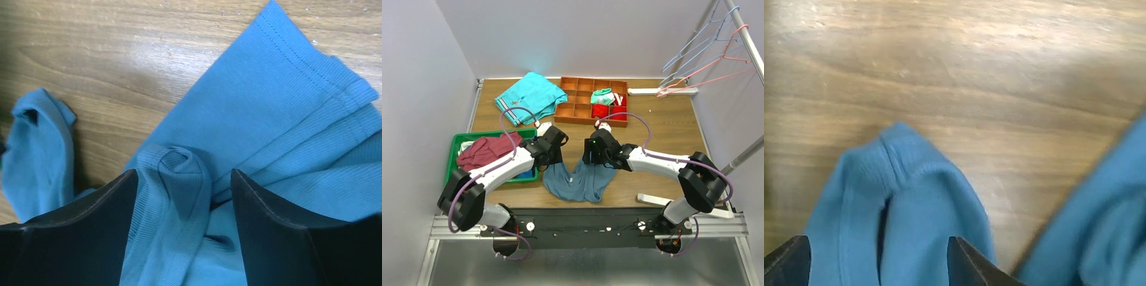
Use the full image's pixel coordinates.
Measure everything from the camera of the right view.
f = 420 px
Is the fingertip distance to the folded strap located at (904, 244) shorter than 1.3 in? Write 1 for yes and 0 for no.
0
